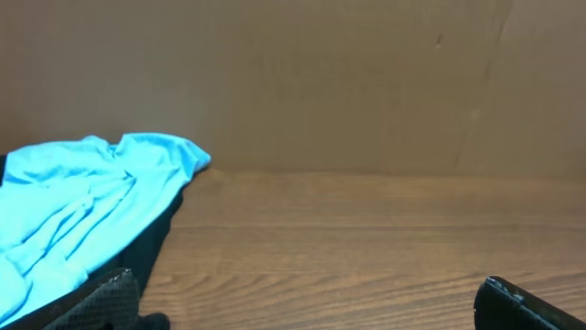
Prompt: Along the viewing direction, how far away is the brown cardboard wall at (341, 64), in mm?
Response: 542

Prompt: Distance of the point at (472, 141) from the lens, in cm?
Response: 63.0

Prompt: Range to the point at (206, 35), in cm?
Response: 50.7

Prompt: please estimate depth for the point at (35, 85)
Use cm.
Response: 52.6

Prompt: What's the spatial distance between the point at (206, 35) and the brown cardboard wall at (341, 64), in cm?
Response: 20.1

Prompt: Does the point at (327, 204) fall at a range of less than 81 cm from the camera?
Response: Yes.

